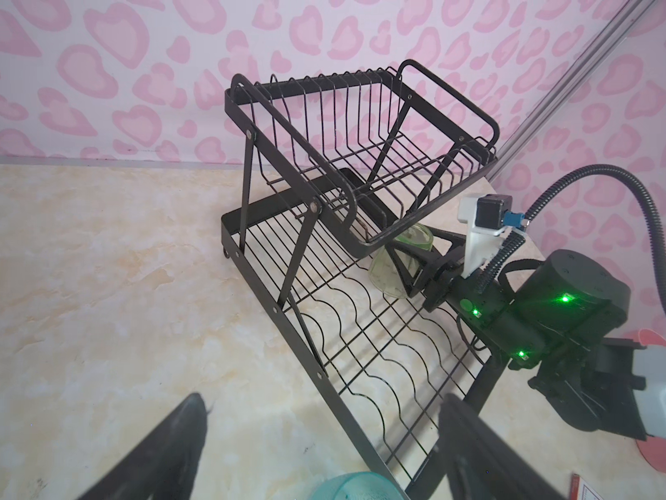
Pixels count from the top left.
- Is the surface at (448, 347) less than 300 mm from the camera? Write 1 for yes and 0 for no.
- 0
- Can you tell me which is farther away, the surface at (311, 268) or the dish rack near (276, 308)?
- The surface at (311, 268), it's more distant.
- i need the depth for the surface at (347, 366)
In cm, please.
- 40.5 cm from the camera.
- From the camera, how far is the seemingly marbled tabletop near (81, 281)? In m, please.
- 0.362 m or so.
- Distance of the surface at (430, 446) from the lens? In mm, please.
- Maybe 387 mm.
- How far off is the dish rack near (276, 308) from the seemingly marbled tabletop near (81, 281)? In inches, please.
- Roughly 10.5 in.
